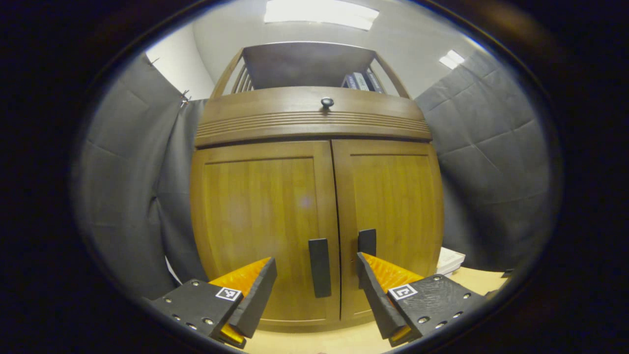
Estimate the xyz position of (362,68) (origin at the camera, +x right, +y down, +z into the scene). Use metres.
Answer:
(0.245, -0.624, 0.555)

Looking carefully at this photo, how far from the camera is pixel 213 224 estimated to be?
0.801 ft

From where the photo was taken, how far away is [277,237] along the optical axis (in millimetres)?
256

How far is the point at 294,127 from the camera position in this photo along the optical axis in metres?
0.29

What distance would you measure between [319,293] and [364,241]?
0.15 metres

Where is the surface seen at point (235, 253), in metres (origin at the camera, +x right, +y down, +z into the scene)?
(-0.147, 0.157, 0.241)

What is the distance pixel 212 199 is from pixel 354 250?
290mm

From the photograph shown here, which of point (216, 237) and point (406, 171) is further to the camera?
point (406, 171)

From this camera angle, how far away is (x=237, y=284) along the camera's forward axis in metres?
0.08

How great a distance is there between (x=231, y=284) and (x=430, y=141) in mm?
509

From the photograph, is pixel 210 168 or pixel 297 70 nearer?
pixel 210 168

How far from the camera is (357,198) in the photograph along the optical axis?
0.28m

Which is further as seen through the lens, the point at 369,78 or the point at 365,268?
the point at 369,78

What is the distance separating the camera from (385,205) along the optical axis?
0.936 feet

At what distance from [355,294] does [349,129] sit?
1.337 feet

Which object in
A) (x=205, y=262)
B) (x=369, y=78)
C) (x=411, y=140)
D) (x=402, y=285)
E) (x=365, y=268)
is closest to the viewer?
(x=402, y=285)

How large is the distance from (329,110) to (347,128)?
0.204 ft

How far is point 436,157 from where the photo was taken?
0.31 metres

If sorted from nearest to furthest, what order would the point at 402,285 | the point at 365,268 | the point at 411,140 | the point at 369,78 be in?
the point at 402,285, the point at 365,268, the point at 411,140, the point at 369,78

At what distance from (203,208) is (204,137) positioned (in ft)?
0.55

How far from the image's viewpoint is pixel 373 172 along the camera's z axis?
29.4cm

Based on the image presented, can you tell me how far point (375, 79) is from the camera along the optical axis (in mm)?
520

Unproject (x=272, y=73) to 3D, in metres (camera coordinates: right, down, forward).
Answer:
(-0.210, -0.629, 0.620)
